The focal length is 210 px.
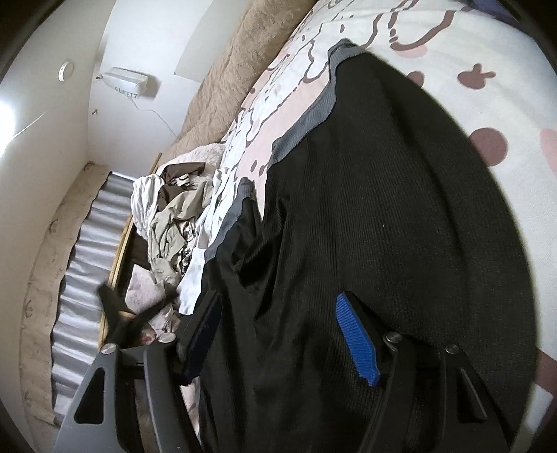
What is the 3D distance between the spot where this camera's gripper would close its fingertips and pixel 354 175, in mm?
94

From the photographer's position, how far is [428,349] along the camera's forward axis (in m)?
0.062

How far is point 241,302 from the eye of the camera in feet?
0.799

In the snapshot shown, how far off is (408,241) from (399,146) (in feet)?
0.177

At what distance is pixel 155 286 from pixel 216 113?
2.373 ft

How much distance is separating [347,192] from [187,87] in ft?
3.979

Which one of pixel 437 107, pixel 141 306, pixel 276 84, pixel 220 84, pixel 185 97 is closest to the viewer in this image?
pixel 437 107

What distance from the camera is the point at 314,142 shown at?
0.205 meters

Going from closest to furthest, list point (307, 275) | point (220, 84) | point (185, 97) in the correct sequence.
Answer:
point (307, 275) → point (220, 84) → point (185, 97)

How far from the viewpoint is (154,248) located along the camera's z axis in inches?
24.77

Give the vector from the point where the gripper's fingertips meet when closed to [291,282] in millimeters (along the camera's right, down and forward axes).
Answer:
(7, -2, 37)

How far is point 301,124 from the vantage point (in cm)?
24.5

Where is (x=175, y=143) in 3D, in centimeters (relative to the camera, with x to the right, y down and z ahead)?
(-58.7, -53.2, 101.3)

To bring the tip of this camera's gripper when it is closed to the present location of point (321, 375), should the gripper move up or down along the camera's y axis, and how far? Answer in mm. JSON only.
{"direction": "down", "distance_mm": 49}

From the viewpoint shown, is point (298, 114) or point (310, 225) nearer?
point (310, 225)

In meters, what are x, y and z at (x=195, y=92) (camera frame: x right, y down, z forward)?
(-0.467, -0.801, 0.903)

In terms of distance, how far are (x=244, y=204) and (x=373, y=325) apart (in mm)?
253

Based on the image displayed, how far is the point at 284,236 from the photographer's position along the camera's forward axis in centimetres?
19.1

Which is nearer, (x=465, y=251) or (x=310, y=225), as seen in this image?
(x=465, y=251)

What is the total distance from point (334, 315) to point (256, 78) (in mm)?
846

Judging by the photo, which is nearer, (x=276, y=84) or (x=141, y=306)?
(x=276, y=84)

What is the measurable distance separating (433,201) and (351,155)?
7.9 centimetres

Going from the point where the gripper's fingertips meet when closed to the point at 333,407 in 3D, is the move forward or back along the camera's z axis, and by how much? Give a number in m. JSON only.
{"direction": "back", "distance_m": 0.035}

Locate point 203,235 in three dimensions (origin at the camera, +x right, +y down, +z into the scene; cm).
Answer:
(-21.0, -0.9, 55.7)

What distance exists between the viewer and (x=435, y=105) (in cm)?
8.6

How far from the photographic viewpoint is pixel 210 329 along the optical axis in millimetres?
87

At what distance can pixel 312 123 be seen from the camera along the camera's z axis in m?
0.221
